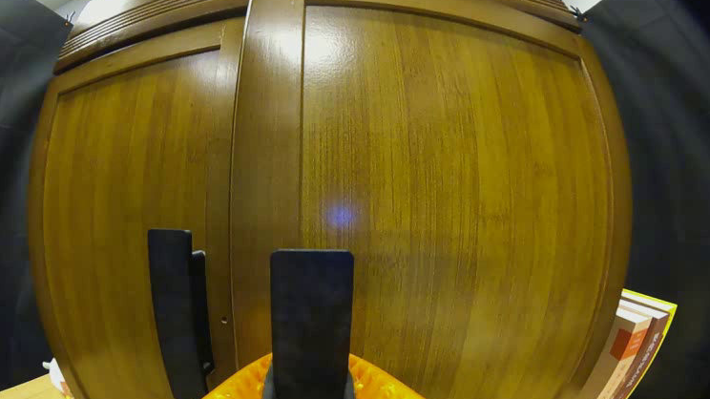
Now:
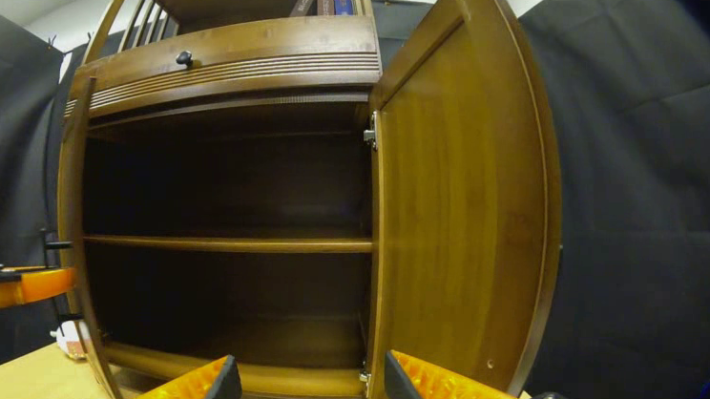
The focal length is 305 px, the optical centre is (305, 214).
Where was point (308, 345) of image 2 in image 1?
hidden
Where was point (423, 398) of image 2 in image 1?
on the gripper
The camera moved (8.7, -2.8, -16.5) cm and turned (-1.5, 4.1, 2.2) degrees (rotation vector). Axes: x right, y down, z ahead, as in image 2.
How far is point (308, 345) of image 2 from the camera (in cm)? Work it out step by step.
Same point in image 1: hidden, so can't triangulate
Estimated depth ≈ 61.4 cm
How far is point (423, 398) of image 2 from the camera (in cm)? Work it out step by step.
Same point in image 1: it moves with the camera, so can't triangulate
Estimated depth ≈ 9.1 cm
